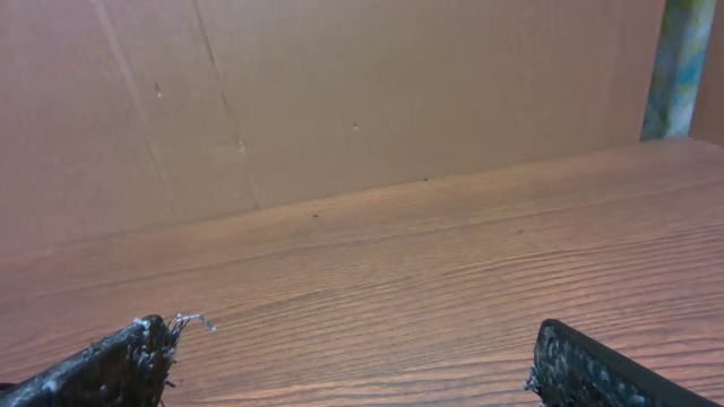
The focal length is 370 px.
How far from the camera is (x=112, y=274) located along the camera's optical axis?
1.764 feet

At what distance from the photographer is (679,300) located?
0.31 meters

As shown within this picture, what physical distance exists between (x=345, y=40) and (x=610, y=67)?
1.354ft

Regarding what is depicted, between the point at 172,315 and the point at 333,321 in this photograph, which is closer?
the point at 333,321

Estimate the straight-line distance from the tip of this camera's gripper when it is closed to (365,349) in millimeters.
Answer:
252

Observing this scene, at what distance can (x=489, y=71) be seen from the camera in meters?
0.57

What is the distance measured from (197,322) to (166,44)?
40.8 centimetres

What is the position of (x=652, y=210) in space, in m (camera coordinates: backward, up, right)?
(-0.436, -0.011, 0.352)

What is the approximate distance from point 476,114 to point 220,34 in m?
0.41

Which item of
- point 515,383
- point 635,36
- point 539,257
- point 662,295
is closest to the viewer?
point 515,383

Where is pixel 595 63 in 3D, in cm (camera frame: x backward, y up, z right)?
(-56.3, 21.4, 36.7)

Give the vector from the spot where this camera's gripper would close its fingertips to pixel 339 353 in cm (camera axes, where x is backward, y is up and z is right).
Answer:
(-23.5, -10.2, -1.7)

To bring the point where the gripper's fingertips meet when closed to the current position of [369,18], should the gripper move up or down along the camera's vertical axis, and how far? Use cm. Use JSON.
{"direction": "up", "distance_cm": 30.1}

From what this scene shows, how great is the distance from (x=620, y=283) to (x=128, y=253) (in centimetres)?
66.7

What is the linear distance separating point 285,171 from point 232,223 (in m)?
0.13

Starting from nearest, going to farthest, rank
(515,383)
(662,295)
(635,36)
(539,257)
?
(515,383) < (662,295) < (539,257) < (635,36)

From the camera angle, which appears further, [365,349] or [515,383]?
[365,349]

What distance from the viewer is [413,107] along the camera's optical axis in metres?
0.59

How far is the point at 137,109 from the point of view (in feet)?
1.90

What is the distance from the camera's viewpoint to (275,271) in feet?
1.53

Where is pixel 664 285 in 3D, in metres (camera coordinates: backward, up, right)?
(-0.331, -0.076, 0.279)

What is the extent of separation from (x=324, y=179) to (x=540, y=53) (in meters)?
0.39

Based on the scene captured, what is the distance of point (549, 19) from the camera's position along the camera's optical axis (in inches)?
21.06

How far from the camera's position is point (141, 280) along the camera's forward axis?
506 mm

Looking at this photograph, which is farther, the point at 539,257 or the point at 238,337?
the point at 539,257

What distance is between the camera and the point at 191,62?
554 millimetres

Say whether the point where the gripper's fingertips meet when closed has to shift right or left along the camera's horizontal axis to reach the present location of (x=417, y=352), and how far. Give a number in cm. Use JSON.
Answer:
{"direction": "right", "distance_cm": 5.1}
